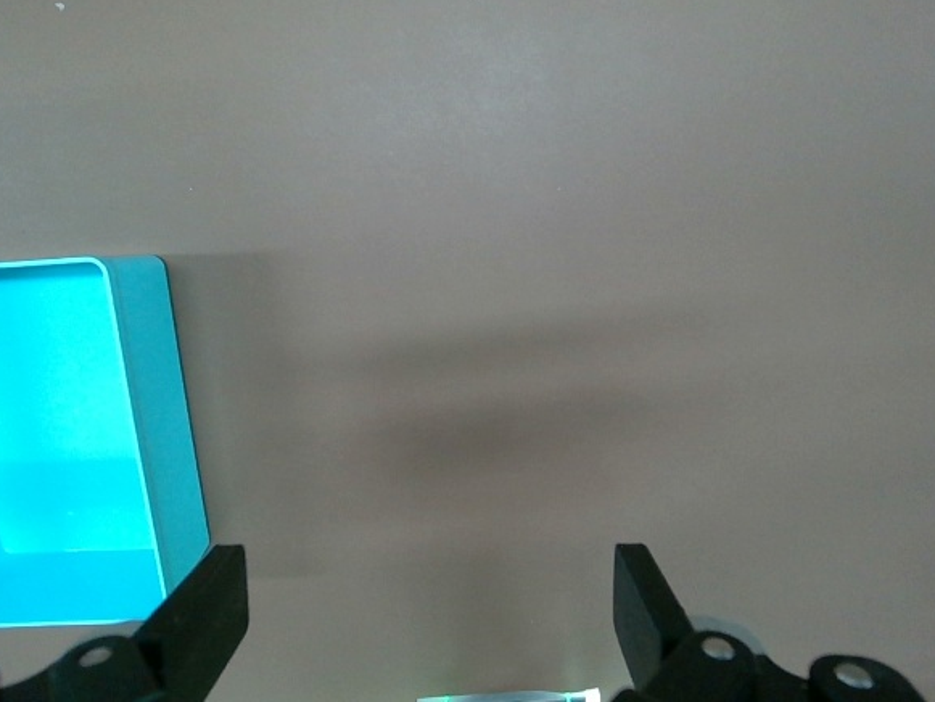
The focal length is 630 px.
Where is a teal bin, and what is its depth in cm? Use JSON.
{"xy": [78, 509], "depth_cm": 62.7}
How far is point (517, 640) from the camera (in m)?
0.651
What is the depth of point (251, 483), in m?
0.619
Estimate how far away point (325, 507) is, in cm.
62.3
